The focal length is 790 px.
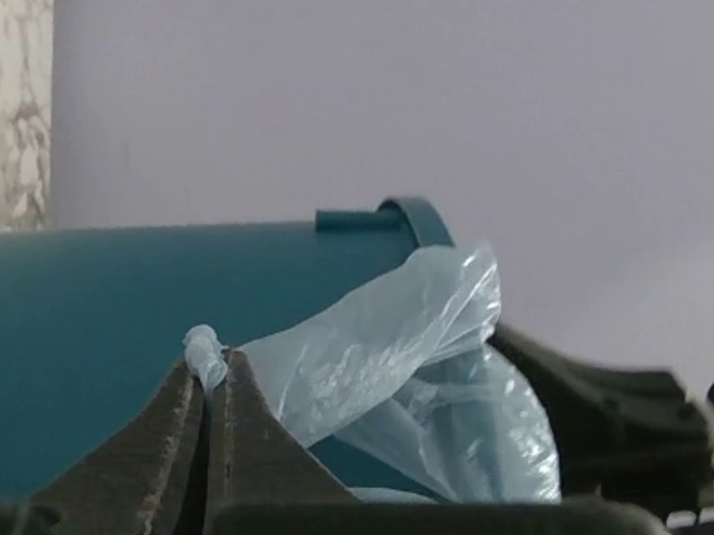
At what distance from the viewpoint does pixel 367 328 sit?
148mm

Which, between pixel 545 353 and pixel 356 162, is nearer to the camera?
pixel 545 353

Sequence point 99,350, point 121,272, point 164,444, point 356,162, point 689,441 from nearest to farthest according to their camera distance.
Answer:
point 164,444, point 99,350, point 121,272, point 689,441, point 356,162

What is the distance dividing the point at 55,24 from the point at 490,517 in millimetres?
894

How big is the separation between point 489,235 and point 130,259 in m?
0.684

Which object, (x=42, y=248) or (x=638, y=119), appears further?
(x=638, y=119)

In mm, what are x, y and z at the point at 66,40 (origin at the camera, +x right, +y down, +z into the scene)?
(-315, -246, 819)

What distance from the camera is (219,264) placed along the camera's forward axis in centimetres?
21.5

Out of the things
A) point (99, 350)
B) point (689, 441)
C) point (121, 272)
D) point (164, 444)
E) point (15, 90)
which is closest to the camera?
point (164, 444)

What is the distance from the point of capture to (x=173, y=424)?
10.1cm

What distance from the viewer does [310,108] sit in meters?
0.849

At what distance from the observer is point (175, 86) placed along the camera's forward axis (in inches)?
32.81

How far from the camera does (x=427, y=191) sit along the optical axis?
0.862 m

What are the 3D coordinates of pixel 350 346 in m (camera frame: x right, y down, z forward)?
(-0.002, 0.014, 0.146)

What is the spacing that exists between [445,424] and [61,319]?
10.0 cm

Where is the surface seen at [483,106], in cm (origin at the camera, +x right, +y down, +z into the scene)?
(13.2, -17.2, 86.7)

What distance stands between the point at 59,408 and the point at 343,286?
3.11 inches

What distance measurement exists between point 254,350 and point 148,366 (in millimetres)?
53

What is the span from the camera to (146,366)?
0.602 feet

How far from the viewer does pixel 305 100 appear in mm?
848

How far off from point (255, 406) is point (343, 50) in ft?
2.570

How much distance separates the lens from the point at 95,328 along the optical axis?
190 mm

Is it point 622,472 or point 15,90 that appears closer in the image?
point 622,472
